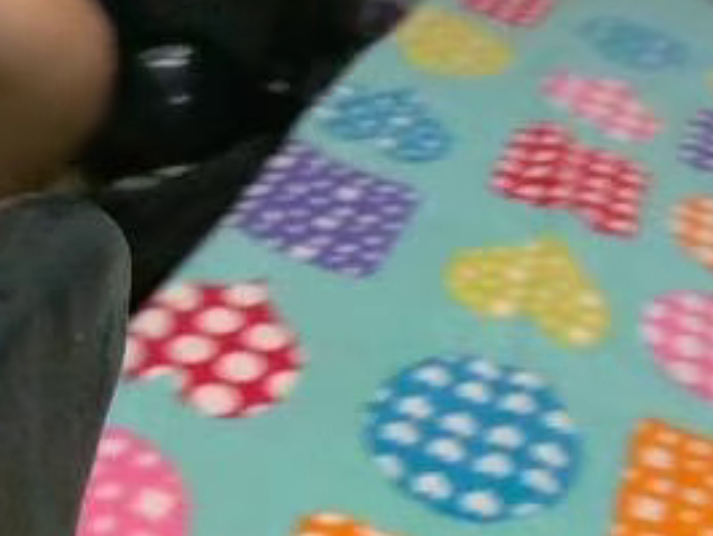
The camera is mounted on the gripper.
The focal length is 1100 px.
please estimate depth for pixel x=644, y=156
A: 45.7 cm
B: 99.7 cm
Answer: B: 99.7 cm
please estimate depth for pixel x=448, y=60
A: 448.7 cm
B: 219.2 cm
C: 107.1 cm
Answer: C: 107.1 cm
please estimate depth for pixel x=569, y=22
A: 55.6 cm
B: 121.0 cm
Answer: B: 121.0 cm
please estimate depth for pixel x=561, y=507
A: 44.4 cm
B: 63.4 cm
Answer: B: 63.4 cm
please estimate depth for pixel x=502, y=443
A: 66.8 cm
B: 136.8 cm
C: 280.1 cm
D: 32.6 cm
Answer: A: 66.8 cm
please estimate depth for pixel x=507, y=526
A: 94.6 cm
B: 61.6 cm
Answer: B: 61.6 cm
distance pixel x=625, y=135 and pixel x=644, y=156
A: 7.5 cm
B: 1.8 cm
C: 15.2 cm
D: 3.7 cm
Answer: D: 3.7 cm
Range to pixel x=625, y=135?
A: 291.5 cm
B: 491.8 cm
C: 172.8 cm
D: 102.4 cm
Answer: D: 102.4 cm
